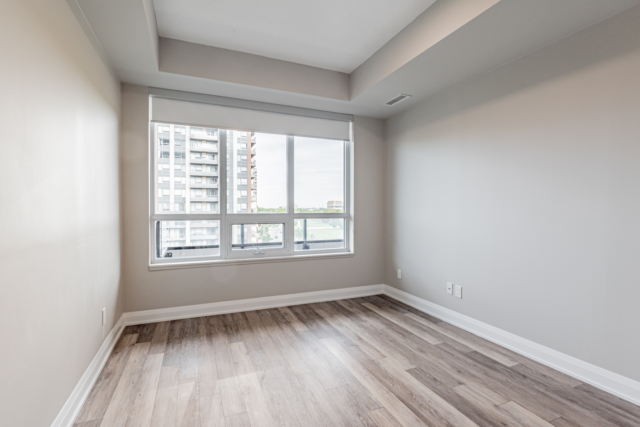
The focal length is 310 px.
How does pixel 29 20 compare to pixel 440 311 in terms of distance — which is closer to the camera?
pixel 29 20

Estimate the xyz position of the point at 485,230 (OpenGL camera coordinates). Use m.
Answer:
(1.51, -0.15, -2.83)

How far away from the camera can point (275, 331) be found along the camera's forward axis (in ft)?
9.60

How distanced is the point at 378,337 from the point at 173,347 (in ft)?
5.76

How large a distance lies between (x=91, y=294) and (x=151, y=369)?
68 cm

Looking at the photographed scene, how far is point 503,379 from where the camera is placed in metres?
2.12

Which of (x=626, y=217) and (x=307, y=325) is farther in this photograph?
(x=307, y=325)

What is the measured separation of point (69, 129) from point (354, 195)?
3.01 m

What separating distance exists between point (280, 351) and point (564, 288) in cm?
218

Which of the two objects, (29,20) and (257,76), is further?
(257,76)

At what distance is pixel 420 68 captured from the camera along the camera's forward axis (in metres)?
2.71

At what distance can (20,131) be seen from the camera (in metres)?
1.26

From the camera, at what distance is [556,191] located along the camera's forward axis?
2283 millimetres

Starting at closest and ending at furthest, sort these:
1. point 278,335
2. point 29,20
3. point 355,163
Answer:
point 29,20 → point 278,335 → point 355,163

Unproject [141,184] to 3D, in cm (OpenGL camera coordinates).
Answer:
(-179, 29, -310)

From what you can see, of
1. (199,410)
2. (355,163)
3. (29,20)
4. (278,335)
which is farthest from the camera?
(355,163)

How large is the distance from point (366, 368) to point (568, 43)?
2724mm

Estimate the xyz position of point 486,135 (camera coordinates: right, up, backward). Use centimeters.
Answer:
(151, 71, -282)

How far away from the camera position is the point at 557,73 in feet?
7.41

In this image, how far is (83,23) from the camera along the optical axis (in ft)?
6.42

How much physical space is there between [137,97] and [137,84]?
13 centimetres

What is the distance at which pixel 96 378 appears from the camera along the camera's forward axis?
210cm

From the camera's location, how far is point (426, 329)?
2980 mm
